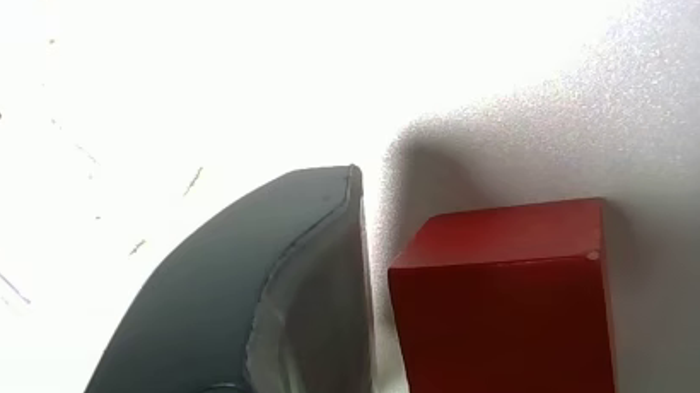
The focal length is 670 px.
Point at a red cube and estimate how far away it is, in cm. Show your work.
Position in the image: (499, 289)
Opposite edges: (400, 337), (608, 322)
Size in pixels = √((608 - 400)² + (337 - 322)²) = 209 px
Real size ≈ 3.9 cm
Distance from the camera = focal length × real size / size in pixels = 670 × 3.9 / 209 = 12.5 cm
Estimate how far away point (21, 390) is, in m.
0.238
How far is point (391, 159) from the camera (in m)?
0.164
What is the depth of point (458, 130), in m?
0.156
